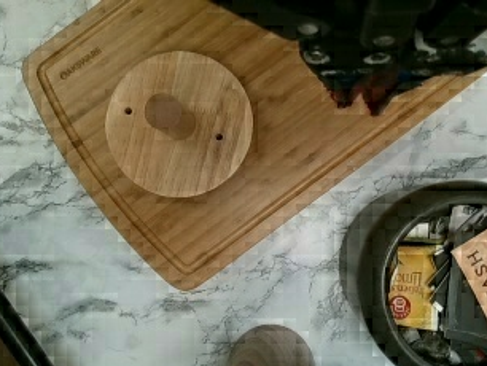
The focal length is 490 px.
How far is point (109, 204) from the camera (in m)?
0.498
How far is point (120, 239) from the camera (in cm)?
51.2
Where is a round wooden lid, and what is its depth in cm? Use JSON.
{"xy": [179, 123], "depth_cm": 41.7}
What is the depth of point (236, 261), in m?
0.510
